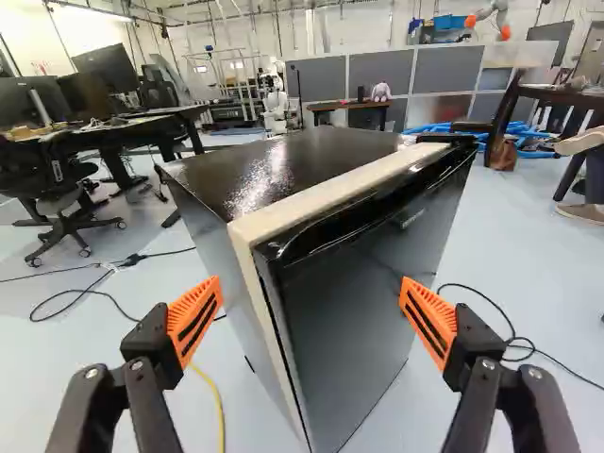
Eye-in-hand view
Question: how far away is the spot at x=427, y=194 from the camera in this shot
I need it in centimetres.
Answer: Around 34.7 centimetres.

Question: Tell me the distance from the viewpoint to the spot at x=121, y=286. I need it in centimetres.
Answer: Depth: 131.7 centimetres.

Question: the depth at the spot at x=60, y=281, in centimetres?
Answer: The camera is 138.8 centimetres from the spot at x=60, y=281.

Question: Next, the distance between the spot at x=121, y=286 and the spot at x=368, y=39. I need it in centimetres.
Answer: That's roughly 884.9 centimetres.

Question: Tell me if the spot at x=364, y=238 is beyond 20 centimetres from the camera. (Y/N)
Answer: Y.

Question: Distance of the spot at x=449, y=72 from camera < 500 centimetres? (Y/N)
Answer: Y.

